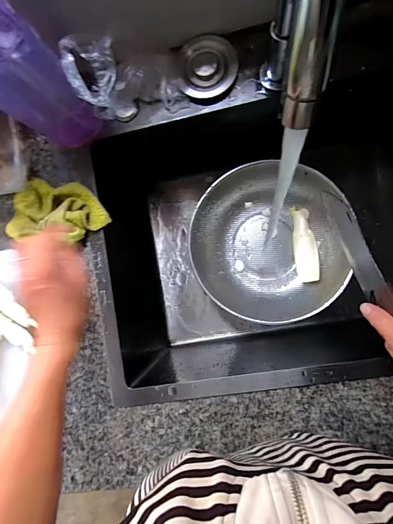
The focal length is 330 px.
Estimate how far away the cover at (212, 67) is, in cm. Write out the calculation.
Endpoints: (208, 34), (208, 100)
Real size ≈ 8.8 cm
Size in pixels = 100 − 34 = 66 px
Distance = focal length × real size / size in pixels = 330 × 8.8 / 66 = 44.0 cm
